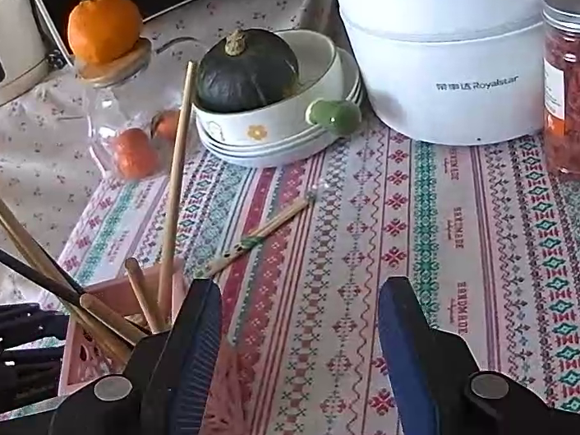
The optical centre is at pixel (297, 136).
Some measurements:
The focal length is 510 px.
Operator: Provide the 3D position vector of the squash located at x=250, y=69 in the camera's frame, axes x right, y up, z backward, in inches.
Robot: (-1.8, 3.4, -17.9)
